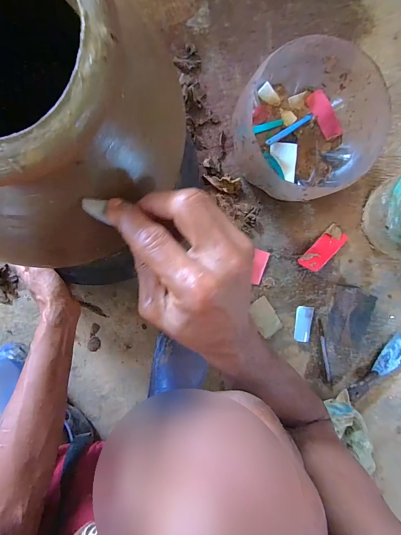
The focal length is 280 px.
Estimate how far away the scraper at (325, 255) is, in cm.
58.9
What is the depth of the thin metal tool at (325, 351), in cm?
60.6
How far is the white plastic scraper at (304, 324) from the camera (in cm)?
60.2
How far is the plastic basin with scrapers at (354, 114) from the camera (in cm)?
51.0
